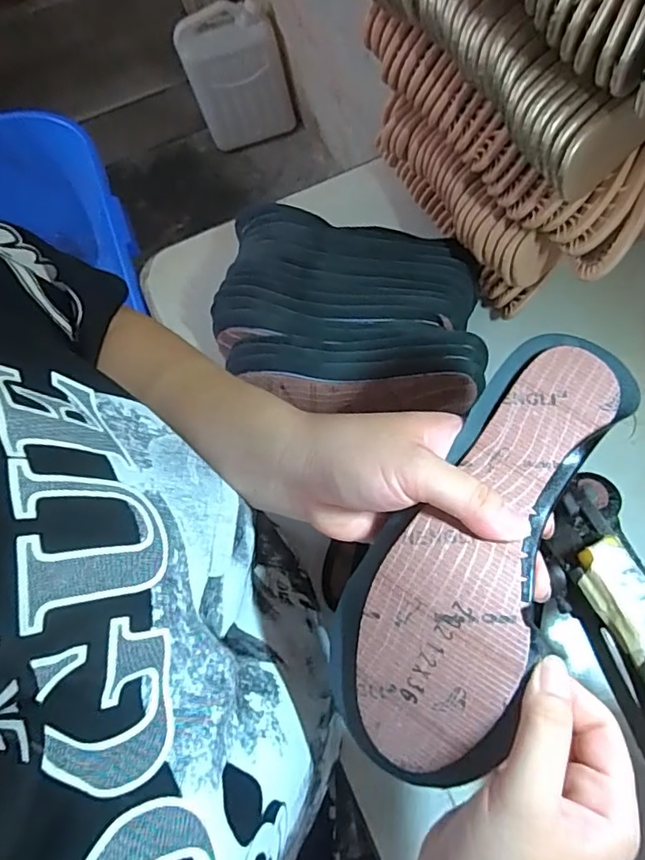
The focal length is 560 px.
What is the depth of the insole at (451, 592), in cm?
28.0
